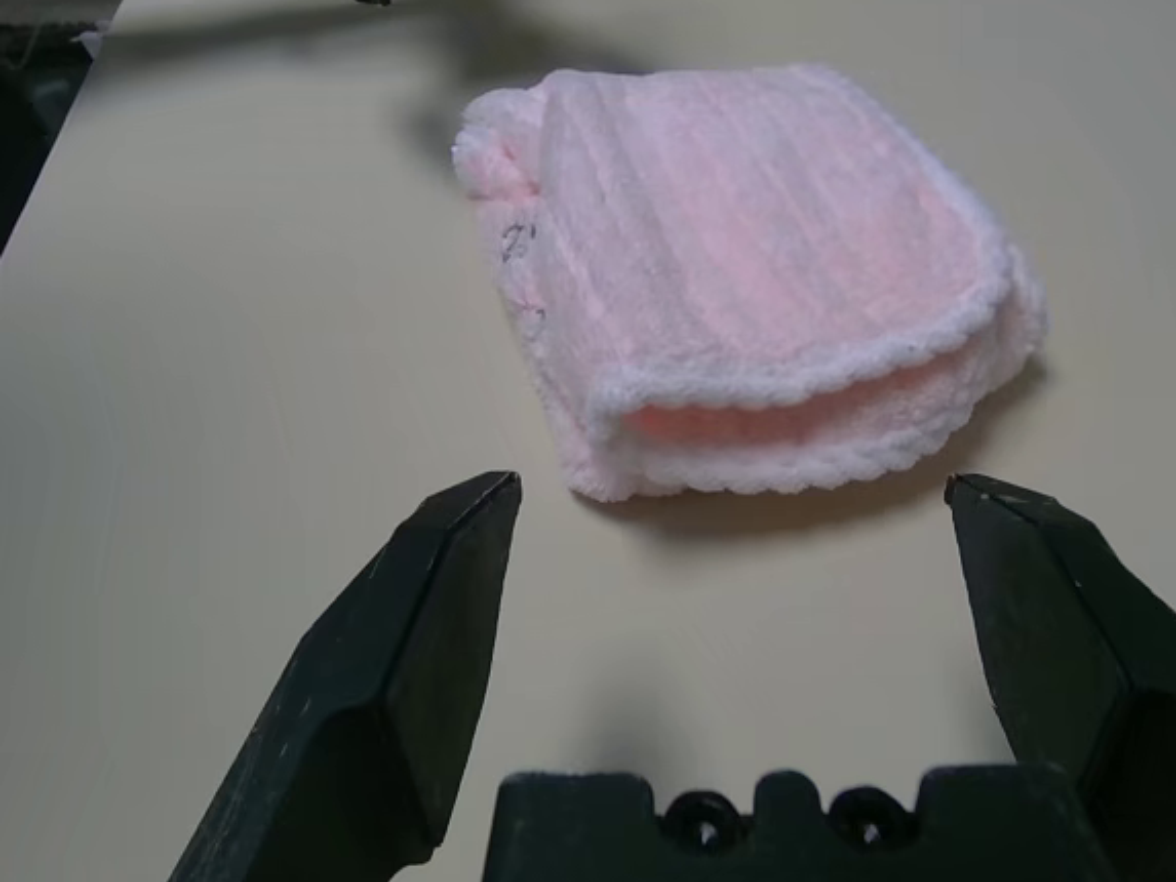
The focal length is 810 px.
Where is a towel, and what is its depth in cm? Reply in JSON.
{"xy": [760, 296], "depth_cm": 19.5}
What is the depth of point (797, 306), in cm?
19.4
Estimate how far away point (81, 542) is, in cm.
18.9
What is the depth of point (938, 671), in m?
0.167
